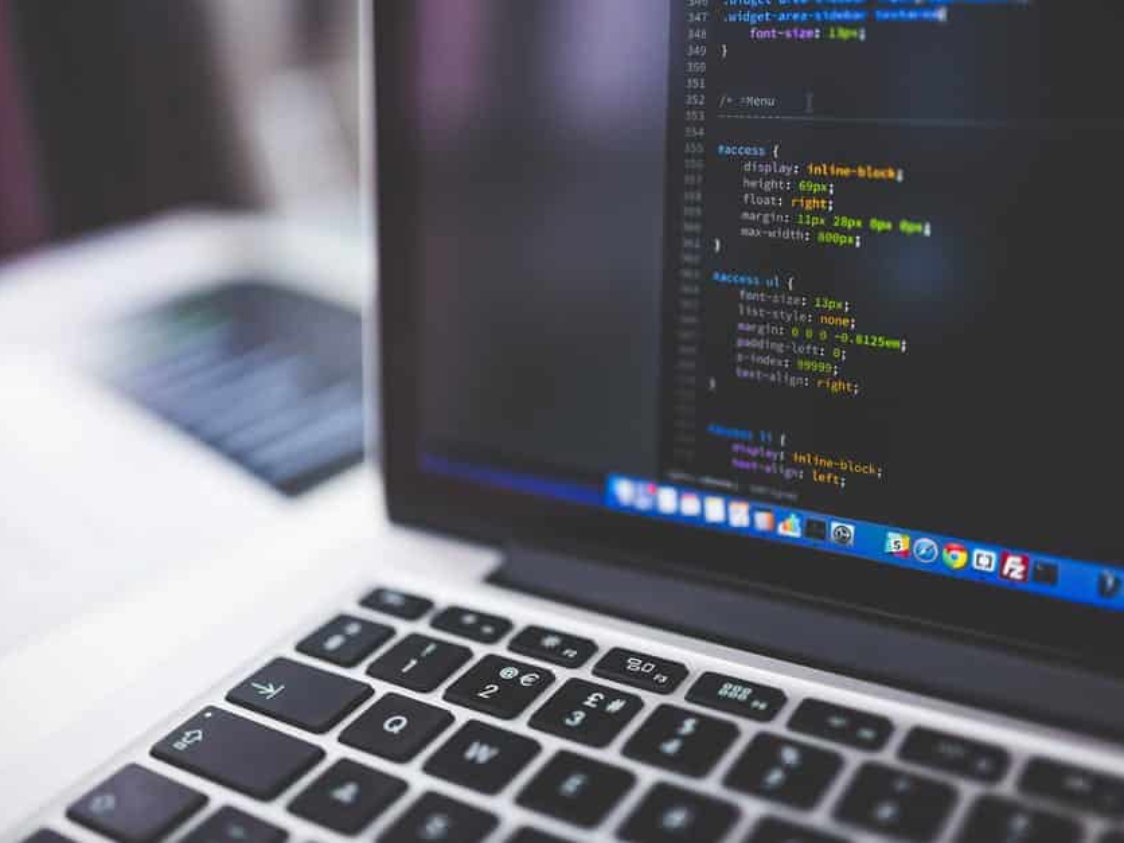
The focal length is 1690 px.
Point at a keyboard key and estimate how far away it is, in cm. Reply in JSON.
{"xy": [237, 753], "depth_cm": 31.1}
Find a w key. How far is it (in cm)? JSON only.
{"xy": [482, 757], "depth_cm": 30.4}
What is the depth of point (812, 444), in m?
0.33
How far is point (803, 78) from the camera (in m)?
0.32
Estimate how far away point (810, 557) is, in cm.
34.0
